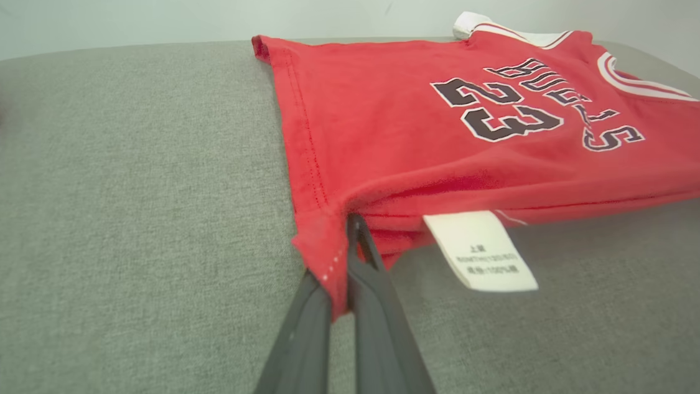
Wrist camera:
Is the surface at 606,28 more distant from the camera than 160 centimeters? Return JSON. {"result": false}
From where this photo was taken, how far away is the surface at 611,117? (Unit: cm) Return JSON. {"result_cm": 28.1}
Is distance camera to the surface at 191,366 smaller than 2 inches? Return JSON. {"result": false}
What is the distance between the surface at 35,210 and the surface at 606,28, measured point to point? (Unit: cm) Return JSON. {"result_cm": 104.5}
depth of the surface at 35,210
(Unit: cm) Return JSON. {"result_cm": 15.6}
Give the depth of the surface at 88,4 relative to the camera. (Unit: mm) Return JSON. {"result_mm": 416}
